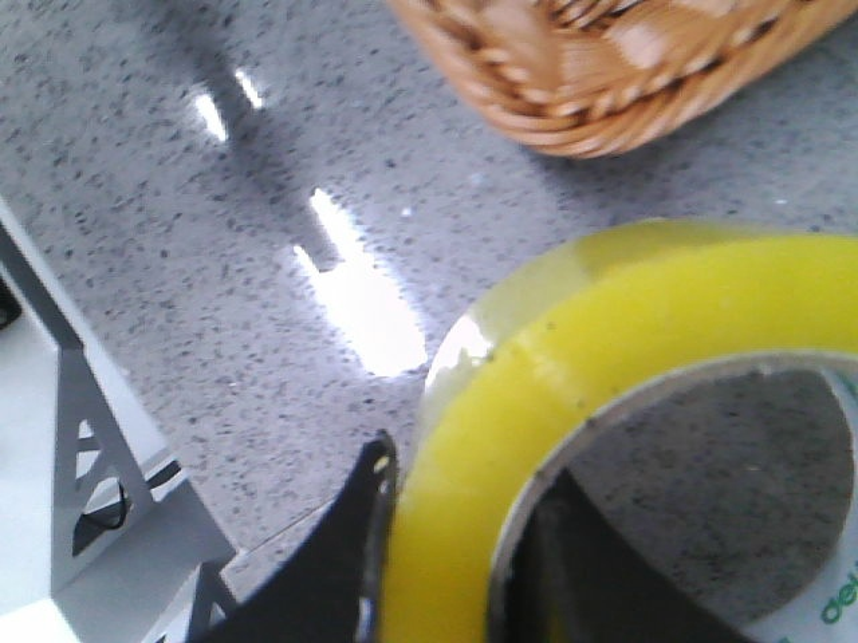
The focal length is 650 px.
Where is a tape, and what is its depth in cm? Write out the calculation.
Location: (630, 304)
Edge pixels: (390, 540), (788, 234)
Apparent span = sqrt((788 - 390)^2 + (540 - 234)^2) = 502 px
Actual span ≈ 6.1 cm
Depth = focal length * actual span / apparent span = 650 * 6.1 / 502 = 7.9 cm
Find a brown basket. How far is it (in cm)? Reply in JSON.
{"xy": [573, 77], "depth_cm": 15.6}
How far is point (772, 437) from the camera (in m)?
0.206
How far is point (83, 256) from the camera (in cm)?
23.0
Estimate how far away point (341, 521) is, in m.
0.086
